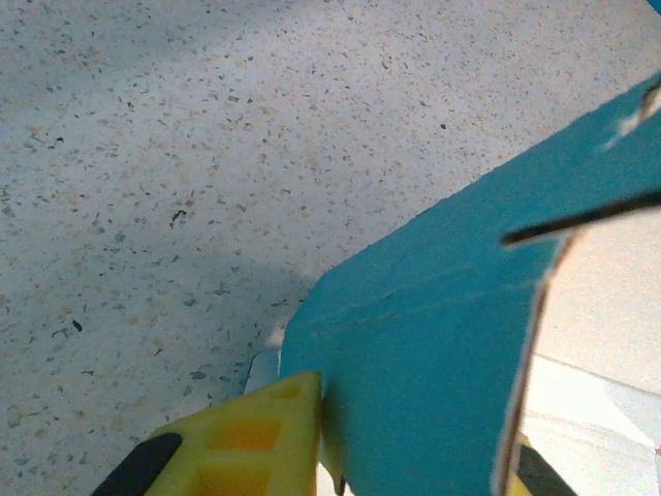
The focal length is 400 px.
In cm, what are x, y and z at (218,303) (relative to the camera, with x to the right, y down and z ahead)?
(-4.3, 2.1, 15.3)

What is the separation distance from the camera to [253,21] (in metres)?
0.21

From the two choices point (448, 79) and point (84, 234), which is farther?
point (448, 79)

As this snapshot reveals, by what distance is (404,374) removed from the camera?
0.06 metres

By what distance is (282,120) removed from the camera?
0.19 meters

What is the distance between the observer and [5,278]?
13.0cm

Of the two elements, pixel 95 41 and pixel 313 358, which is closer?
pixel 313 358

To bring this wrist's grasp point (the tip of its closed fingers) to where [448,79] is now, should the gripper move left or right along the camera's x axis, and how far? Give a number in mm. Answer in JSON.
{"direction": "right", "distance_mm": 74}

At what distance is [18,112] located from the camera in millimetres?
150

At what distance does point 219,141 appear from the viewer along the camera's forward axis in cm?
17.7

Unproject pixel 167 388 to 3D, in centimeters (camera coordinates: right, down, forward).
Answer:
(-5.6, 4.8, 13.6)

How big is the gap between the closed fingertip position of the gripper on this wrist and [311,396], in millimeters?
18

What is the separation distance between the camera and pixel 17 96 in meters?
0.15

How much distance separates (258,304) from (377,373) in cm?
9.4

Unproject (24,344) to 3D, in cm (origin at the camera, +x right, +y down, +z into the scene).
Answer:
(-9.7, 3.1, 12.6)

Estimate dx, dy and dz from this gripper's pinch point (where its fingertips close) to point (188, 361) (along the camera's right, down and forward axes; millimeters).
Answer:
(-52, 6, 49)

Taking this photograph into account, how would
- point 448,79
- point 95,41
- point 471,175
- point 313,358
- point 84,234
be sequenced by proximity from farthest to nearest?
point 448,79
point 471,175
point 95,41
point 84,234
point 313,358

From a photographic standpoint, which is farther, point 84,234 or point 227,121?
point 227,121

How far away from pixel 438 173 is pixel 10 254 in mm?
193

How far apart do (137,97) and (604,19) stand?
427 mm

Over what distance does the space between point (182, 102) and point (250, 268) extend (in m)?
0.08

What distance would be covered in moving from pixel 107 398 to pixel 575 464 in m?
0.21

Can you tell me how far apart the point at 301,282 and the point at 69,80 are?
125 millimetres

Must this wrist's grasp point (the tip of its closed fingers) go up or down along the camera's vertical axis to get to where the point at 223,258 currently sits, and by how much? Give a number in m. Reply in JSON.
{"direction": "up", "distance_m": 0.030}

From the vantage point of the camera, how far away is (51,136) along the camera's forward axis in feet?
0.50

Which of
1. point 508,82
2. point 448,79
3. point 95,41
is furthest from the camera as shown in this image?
point 508,82

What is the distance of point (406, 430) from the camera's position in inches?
2.32
